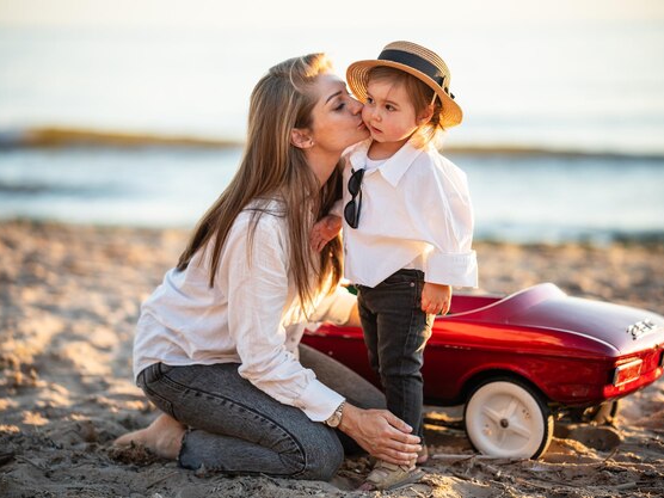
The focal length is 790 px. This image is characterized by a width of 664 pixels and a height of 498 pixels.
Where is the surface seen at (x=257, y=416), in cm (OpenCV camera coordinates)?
(-28, 64, 301)

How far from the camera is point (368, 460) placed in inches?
130

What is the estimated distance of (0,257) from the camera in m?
6.80

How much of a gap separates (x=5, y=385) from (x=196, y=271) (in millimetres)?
1594

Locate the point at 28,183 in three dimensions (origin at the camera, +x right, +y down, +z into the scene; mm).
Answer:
(-4761, -1029, 12329)

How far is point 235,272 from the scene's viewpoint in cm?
293

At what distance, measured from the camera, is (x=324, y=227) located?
10.4ft

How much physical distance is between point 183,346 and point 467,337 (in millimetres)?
1148

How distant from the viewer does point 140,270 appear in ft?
22.2

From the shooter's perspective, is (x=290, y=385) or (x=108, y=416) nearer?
(x=290, y=385)

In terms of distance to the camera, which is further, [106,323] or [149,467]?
[106,323]

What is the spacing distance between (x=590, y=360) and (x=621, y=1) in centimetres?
2963

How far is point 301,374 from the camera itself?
297 centimetres

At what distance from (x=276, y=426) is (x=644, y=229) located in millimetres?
6695

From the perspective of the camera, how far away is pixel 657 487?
9.30 ft

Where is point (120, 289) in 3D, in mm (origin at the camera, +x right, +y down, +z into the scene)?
(-1642, 314, 6101)

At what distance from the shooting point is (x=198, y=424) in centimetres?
317

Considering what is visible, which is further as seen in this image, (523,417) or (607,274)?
(607,274)

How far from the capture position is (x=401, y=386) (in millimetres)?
3013

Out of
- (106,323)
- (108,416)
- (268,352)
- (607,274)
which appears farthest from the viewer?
(607,274)

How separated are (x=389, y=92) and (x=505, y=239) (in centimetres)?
577

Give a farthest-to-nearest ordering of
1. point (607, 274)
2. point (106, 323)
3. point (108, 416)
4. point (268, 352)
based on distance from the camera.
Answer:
1. point (607, 274)
2. point (106, 323)
3. point (108, 416)
4. point (268, 352)

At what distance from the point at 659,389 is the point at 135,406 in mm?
2627
